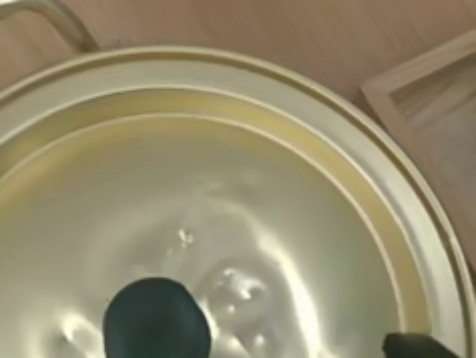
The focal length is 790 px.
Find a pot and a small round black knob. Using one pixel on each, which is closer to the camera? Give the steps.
Pot: at (159, 254), depth ≈ 21.6 cm
Small round black knob: at (153, 320), depth ≈ 18.5 cm
Comparison: 18.5 < 21.6
Closer: small round black knob
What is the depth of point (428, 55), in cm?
29.4
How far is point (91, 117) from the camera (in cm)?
23.0
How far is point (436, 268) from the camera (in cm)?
21.9
